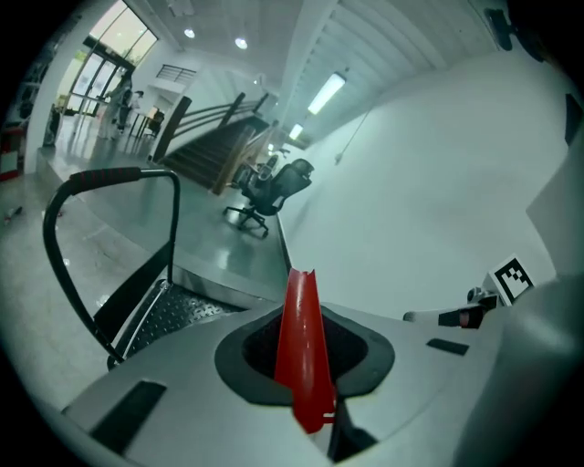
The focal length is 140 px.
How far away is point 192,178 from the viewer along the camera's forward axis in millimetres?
1754

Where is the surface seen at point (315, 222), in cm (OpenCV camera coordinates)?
(18.4, -13.4, 125.0)

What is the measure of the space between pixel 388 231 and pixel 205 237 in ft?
4.08

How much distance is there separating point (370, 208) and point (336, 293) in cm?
53.6

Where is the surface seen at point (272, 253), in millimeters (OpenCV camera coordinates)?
(-225, 163, 1348)

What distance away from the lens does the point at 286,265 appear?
4.271 feet

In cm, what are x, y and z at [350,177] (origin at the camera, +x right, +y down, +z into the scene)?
(46.8, -50.0, 106.7)

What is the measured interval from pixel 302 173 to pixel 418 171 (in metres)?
0.95

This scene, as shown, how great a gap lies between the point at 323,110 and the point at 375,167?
2.45 meters

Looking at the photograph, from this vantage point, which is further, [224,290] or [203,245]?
[203,245]

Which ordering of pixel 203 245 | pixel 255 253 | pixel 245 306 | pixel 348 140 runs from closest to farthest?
1. pixel 245 306
2. pixel 203 245
3. pixel 255 253
4. pixel 348 140

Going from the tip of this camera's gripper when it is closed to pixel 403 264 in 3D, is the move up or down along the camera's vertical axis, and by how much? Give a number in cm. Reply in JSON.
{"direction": "down", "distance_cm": 6.2}

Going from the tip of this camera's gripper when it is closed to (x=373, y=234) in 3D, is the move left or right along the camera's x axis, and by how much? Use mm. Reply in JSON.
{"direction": "right", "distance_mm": 409}

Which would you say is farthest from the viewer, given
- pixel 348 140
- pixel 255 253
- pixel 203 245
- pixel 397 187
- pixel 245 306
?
pixel 348 140

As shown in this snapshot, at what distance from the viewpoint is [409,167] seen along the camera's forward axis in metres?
0.62

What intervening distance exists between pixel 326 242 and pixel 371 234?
35.4cm

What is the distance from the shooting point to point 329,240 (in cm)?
95.6

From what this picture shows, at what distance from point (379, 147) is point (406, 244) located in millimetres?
889

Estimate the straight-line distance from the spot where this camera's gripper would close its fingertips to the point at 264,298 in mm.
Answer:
803

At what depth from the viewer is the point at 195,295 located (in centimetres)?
67.1

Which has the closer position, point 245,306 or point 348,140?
point 245,306

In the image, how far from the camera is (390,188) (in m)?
0.70

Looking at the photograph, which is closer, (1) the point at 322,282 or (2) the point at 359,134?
(1) the point at 322,282

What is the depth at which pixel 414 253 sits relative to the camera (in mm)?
468

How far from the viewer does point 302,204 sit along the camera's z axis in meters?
1.71

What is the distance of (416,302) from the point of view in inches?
14.97

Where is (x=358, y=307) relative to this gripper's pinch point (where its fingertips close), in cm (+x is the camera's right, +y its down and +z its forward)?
(28.2, 27.5, 45.6)
